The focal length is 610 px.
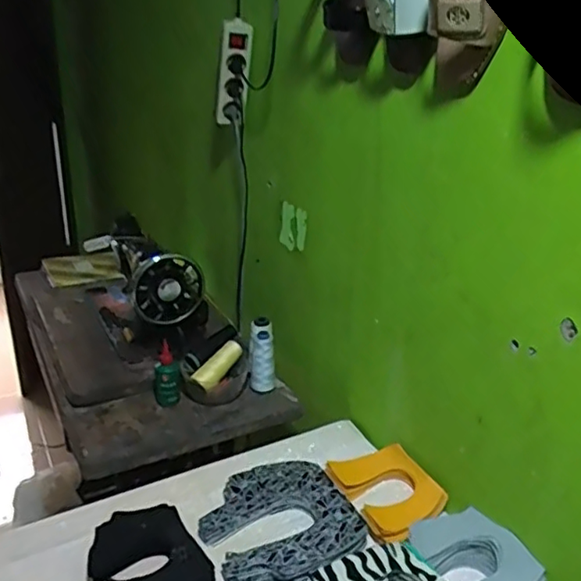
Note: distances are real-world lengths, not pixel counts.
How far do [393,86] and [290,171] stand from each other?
12.54 inches

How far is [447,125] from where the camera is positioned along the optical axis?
0.71m

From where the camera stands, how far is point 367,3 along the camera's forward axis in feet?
2.24

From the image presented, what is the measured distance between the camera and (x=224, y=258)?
1.36m

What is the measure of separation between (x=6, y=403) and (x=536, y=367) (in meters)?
2.14

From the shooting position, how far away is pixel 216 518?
0.81 m

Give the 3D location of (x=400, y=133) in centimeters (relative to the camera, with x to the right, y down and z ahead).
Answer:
(14.2, -20.1, 77.9)

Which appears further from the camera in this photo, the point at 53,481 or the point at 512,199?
the point at 53,481

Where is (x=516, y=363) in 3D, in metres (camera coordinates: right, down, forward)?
(0.253, 0.082, 0.679)

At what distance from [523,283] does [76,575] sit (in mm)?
617

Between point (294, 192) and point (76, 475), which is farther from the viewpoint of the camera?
point (76, 475)

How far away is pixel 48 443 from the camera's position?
2.13 meters

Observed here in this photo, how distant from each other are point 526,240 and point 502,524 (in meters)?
0.36

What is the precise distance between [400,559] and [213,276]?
0.84 meters

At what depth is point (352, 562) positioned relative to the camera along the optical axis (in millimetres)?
702

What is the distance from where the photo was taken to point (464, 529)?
0.77m

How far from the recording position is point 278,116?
1.02m

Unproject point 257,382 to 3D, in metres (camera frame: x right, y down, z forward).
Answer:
(-0.061, 0.168, 1.109)

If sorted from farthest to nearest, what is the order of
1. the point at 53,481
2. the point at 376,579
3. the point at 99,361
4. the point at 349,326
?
1. the point at 53,481
2. the point at 99,361
3. the point at 349,326
4. the point at 376,579

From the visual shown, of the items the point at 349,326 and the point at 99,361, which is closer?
the point at 349,326

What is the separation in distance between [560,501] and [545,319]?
0.698ft

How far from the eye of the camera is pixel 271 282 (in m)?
1.24

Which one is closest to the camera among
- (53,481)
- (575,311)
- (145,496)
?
(575,311)
